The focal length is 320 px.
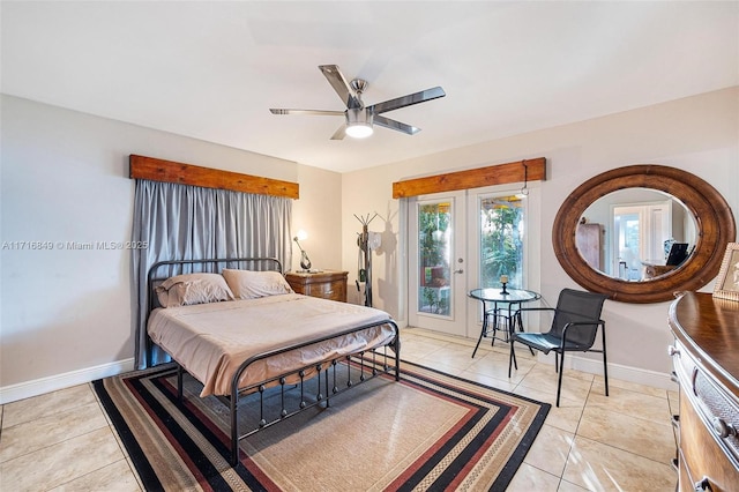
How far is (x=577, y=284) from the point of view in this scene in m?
3.37

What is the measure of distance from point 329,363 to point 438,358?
5.43ft

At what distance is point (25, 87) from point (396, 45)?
3.04 metres

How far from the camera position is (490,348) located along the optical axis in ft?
13.1

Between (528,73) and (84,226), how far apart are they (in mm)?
4162

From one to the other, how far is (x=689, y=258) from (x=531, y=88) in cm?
204

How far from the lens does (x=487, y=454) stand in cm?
203

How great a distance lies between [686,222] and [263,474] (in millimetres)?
3874

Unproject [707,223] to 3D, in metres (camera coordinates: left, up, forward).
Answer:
(-2.85, 0.19, 2.72)

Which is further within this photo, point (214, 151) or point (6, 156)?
point (214, 151)

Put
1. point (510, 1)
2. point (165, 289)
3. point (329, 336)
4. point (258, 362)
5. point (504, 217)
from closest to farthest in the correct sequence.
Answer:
point (510, 1) → point (258, 362) → point (329, 336) → point (165, 289) → point (504, 217)

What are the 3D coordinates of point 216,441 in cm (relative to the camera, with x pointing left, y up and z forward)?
(102, -130, 215)

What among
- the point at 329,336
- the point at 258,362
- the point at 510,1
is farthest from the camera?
the point at 329,336

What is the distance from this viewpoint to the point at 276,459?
6.52ft

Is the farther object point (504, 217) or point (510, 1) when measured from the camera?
point (504, 217)

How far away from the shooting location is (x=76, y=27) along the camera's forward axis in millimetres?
1925

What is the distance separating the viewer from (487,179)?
156 inches

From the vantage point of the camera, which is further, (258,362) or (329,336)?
(329,336)

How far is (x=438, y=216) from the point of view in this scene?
4672mm

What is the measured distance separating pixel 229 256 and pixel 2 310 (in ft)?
6.43

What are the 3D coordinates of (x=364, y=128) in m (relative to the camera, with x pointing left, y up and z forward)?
(0.04, 0.89, 2.46)

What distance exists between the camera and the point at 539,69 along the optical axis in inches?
93.7

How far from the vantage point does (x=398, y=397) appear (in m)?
2.74
